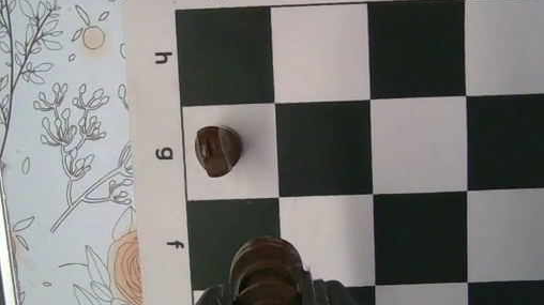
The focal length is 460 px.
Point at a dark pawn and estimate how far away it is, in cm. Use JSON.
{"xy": [218, 142], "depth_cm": 14.6}
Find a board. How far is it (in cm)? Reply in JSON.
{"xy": [464, 96], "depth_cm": 17.8}
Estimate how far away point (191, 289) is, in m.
0.186
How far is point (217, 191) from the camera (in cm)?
18.3
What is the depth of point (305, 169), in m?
0.182
